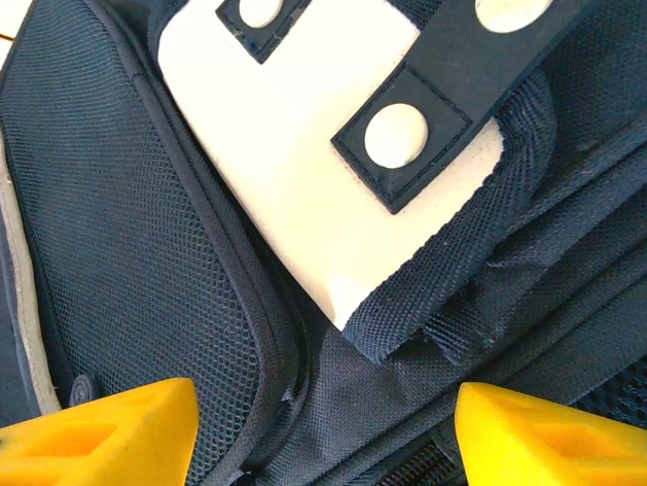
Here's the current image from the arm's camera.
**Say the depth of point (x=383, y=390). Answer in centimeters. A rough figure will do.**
10 centimeters.

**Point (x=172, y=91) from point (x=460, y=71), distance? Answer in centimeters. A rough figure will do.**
9 centimeters.

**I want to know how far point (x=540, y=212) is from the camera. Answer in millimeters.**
79 millimeters.

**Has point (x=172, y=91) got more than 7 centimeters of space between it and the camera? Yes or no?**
Yes.

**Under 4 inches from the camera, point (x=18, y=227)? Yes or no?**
No.

